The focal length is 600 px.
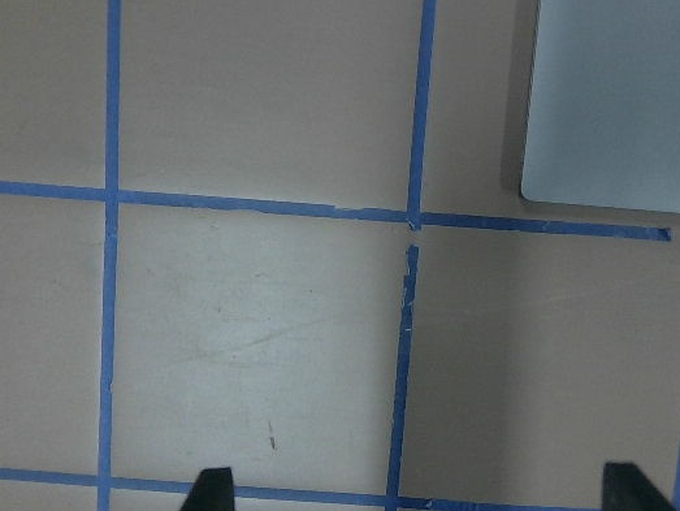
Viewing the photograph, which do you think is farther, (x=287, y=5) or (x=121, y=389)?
(x=121, y=389)

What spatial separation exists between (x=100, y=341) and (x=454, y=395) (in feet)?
0.968

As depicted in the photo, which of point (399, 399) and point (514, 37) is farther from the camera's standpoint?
point (399, 399)

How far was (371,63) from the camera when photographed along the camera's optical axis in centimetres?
46.9

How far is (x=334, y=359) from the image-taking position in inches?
19.57

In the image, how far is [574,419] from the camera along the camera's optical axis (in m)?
0.493

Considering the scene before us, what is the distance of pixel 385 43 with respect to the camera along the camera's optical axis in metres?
0.467

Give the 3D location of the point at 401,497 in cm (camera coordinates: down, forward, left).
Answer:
(20.5, 50.7, -5.2)

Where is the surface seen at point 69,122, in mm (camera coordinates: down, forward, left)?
(-104, 485, 212)

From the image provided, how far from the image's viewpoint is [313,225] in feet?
1.593

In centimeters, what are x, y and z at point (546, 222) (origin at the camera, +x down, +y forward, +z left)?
(-2.6, 47.6, -16.5)

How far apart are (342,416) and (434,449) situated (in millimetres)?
82

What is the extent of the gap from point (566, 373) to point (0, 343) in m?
0.467

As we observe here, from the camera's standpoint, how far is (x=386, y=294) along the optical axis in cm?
48.9

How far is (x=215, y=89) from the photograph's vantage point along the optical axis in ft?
1.565

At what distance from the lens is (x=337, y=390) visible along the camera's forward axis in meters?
0.500

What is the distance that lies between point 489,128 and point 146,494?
1.368ft

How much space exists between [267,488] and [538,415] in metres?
0.237

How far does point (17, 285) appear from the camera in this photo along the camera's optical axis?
502 mm

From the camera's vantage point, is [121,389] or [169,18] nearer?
[169,18]

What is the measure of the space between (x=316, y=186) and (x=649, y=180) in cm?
26.0
